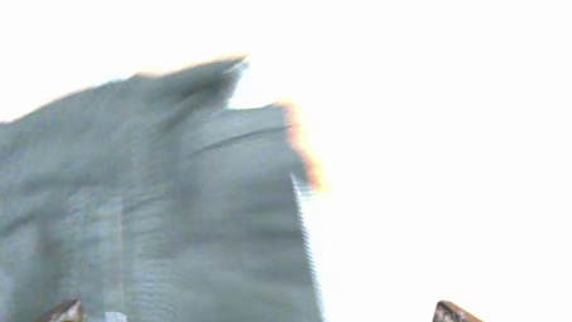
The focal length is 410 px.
Estimate how far from the lens point (23,297) is. Give it in centimetres.
It's roughly 15.5 cm from the lens.
distance point (234,287) and point (23,297)
Give it in centimetres.
roughly 8.8 cm
Checking: how far is point (158,213) from my camera right now (centimetres)?
18.3 cm, roughly.
